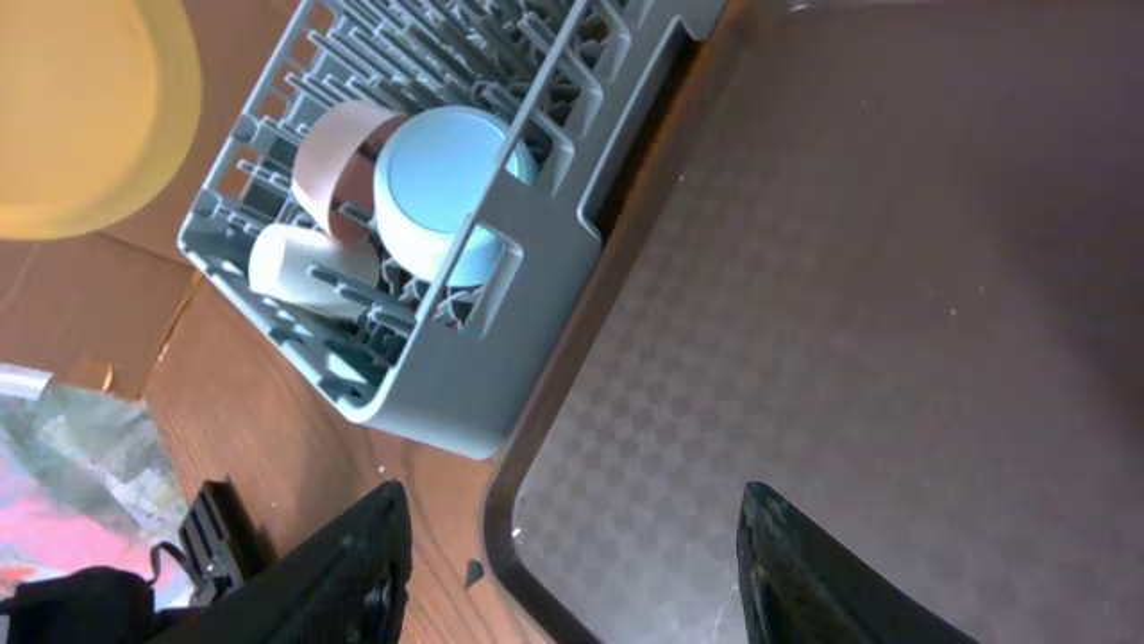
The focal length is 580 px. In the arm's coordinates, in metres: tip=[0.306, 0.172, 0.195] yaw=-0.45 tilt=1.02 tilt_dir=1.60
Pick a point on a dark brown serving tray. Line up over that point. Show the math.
Dark brown serving tray: pixel (860, 338)
Spot straight below the gripper: (858, 563)
Gap right in the picture ≈ 0.020 m
Gap up in the picture ≈ 0.097 m
Picture right, in the arm's axes = (cos(yaw), sin(yaw)) = (cos(-0.45), sin(-0.45)) = (0.900, -0.435)
Picture up, in the arm's axes = (-sin(yaw), cos(yaw)) = (0.435, 0.900)
Move = gap right × picture right + gap up × picture up = 0.020 × (0.900, -0.435) + 0.097 × (0.435, 0.900) = (0.060, 0.079) m
New position = tip + move = (0.306, 0.172) + (0.060, 0.079) = (0.366, 0.251) m
Distance to move = √(0.060² + 0.079²) = 0.099 m
Lined up before moving (within 0.02 m)? 0.099 ≥ 0.02, so no
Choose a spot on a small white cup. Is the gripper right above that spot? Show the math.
Small white cup: pixel (292, 247)
Spot straight below the gripper: (858, 563)
Gap right in the picture ≈ -0.349 m
Gap up in the picture ≈ 0.231 m
Picture right, in the arm's axes = (cos(yaw), sin(yaw)) = (cos(-0.45), sin(-0.45)) = (0.900, -0.435)
Picture up, in the arm's axes = (-sin(yaw), cos(yaw)) = (0.435, 0.900)
Move = gap right × picture right + gap up × picture up = -0.349 × (0.900, -0.435) + 0.231 × (0.435, 0.900) = (-0.214, 0.360) m
New position = tip + move = (0.306, 0.172) + (-0.214, 0.360) = (0.092, 0.532) m
Distance to move = √((-0.214)² + 0.360²) = 0.419 m
Lined up (within 0.02 m)? 0.419 ≥ 0.02, so no
